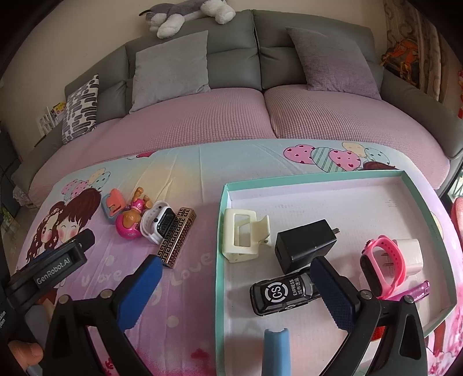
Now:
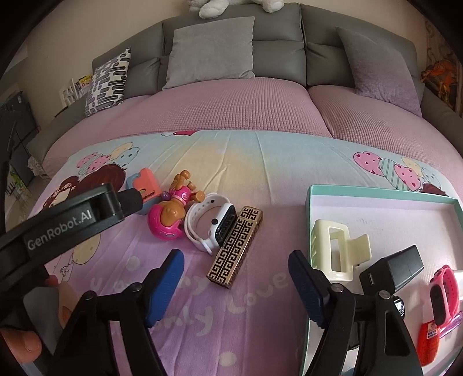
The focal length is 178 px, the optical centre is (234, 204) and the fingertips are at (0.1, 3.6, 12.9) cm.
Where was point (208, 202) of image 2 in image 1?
[157, 208]
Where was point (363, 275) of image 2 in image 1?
[275, 249]
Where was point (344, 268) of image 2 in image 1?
[248, 244]
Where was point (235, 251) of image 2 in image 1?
[172, 240]
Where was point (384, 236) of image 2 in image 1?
[305, 216]
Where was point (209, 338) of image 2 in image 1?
[159, 306]
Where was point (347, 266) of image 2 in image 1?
[251, 242]
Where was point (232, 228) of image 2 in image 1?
[171, 224]
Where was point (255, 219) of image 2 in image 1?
[187, 215]
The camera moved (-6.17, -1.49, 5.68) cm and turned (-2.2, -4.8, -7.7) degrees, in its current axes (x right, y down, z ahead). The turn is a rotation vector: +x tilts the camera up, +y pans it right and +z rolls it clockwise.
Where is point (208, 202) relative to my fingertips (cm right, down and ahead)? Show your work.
Match in image 1: (157, 208)
Lens distortion: too large to triangulate
Estimated depth ≈ 18.9 cm
Right of the camera = (x - centre x) × depth / focal length = (208 - 234) × 18.9 / 178 = -2.8 cm
Down from the camera = (y - centre y) × depth / focal length = (202 - 204) × 18.9 / 178 = -0.2 cm
From the fingertips = (right, down, depth) - fingertips = (-2.8, -0.2, 18.9) - (0.1, 3.6, 12.9) = (-2.9, -3.8, 6.0) cm
Between the fingers? no
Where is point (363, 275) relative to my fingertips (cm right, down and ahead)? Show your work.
Match in image 1: (275, 249)
Lens distortion: too large to triangulate
Estimated depth ≈ 11.6 cm
Right of the camera ≈ 11.2 cm
Down from the camera ≈ 6.2 cm
From the fingertips = (right, down, depth) - fingertips = (11.2, 6.2, 11.6) - (0.1, 3.6, 12.9) = (11.1, 2.6, -1.3) cm
Between the fingers? no
